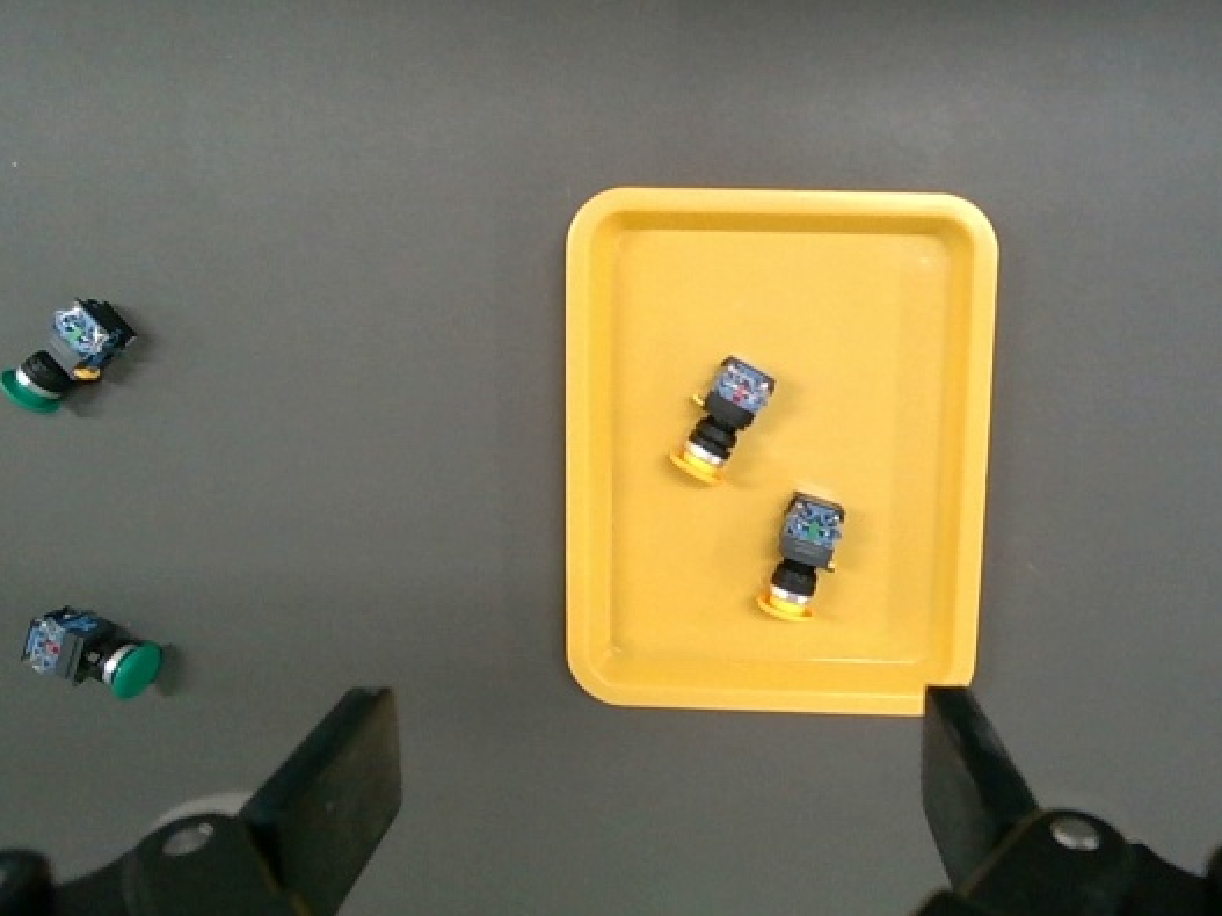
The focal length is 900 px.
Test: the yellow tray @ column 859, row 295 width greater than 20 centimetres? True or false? true
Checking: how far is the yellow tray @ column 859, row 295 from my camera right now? approx. 57.9 centimetres
